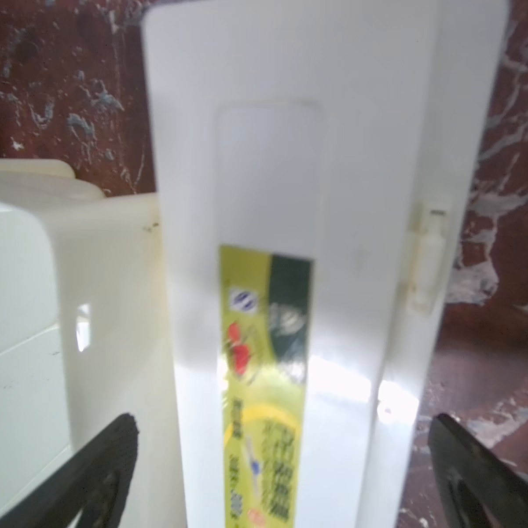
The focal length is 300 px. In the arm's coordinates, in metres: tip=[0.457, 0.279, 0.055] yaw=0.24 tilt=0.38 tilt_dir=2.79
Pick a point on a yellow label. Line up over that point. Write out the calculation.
Yellow label: at (266, 283)
Where the gripper would land: (289, 412)
Offset right in the picture: about -0.008 m
Offset up in the picture: about 0.044 m
Picture right, in the arm's axes = (cos(yaw), sin(yaw)) = (cos(0.24), sin(0.24)) = (0.971, 0.238)
Picture up, in the arm's axes = (-sin(yaw), cos(yaw)) = (-0.238, 0.971)
Move = offset right * picture right + offset up * picture up = -0.008 * (0.971, 0.238) + 0.044 * (-0.238, 0.971) = (-0.018, 0.041) m
Target = tip + move = (0.457, 0.279) + (-0.018, 0.041) = (0.439, 0.320) m
Length of the move = sqrt((-0.018)^2 + 0.041^2) = 0.045 m
Lined up before moving (within 0.02 m)? 0.045 >= 0.02, so no
